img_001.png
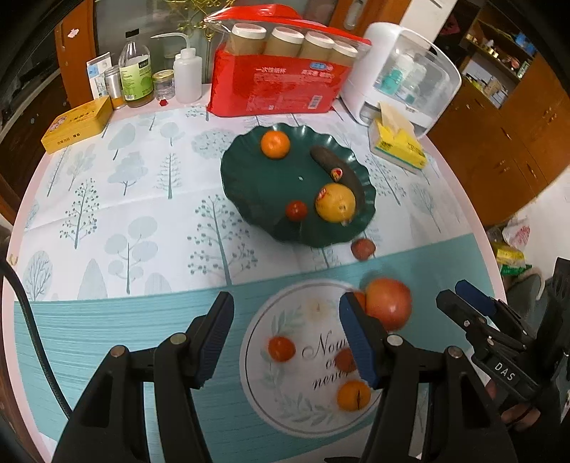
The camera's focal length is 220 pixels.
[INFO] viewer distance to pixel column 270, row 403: 19.3 centimeters
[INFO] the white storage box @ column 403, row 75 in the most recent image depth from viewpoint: 37.7 centimeters
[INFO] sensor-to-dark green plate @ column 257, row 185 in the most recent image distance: 30.5 centimeters
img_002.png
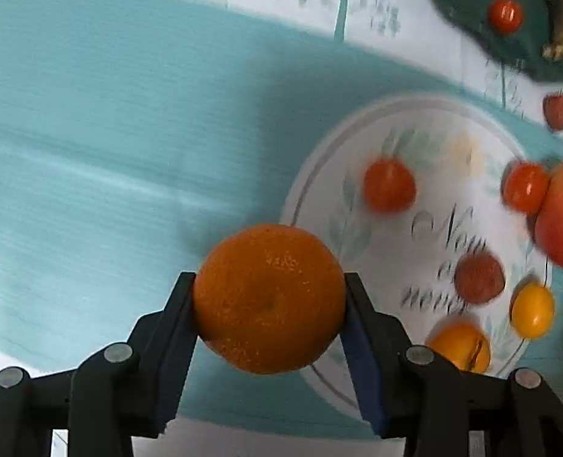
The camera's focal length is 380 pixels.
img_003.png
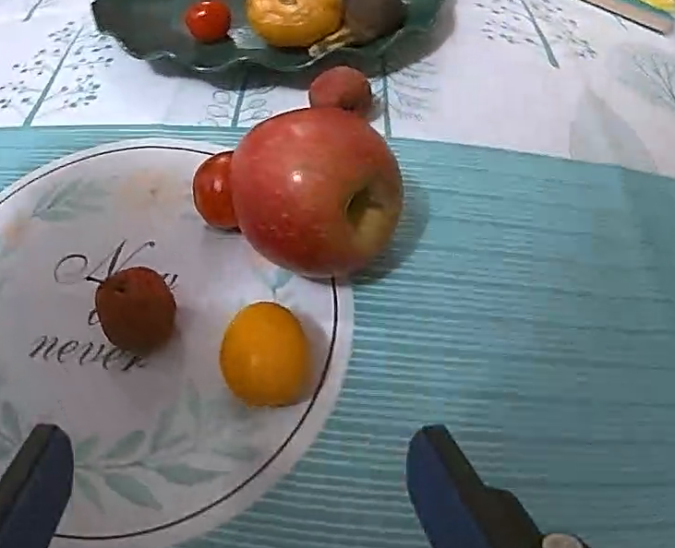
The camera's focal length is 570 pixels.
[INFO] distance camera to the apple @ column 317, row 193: 18.5 centimeters
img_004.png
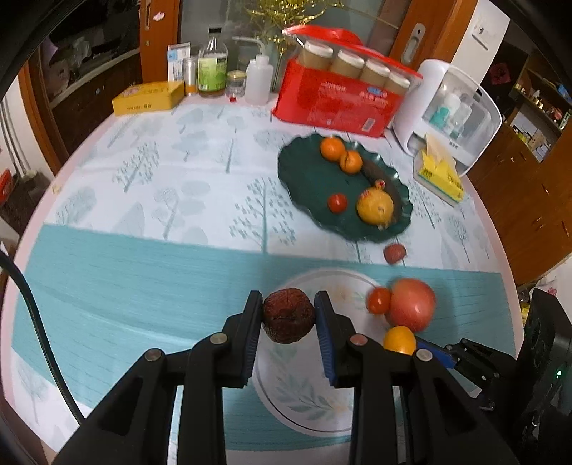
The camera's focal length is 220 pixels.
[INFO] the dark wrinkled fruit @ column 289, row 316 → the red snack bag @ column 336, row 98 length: 43.4 centimeters
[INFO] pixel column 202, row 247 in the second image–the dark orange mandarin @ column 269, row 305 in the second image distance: 8.6 centimeters
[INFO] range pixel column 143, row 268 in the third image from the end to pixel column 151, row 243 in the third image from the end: 1.3 centimeters
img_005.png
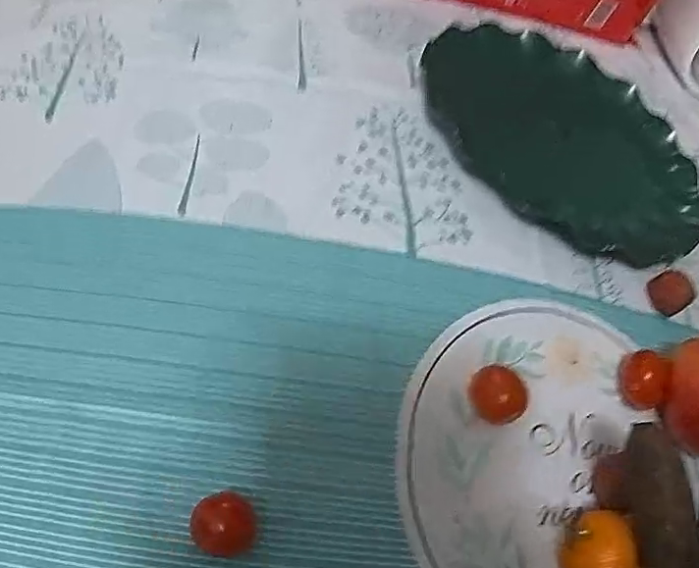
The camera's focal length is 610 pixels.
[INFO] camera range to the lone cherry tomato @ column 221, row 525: 21.2 centimeters
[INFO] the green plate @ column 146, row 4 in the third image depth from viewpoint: 34.7 centimeters
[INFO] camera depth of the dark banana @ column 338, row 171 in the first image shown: 32.1 centimeters
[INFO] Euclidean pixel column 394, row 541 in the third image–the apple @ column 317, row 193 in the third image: 11.9 centimeters
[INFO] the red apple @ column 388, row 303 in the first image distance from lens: 21.4 centimeters
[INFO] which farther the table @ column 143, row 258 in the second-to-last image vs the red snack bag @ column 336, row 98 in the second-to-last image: The red snack bag
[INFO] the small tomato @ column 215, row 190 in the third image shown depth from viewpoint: 22.6 centimeters
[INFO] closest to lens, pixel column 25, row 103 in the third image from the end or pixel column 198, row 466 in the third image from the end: Pixel column 198, row 466 in the third image from the end
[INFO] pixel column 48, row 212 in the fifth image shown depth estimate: 30.0 centimeters
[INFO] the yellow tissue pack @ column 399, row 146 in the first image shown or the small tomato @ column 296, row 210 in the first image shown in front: The small tomato
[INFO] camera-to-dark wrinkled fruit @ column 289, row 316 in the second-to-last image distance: 10.5 centimeters
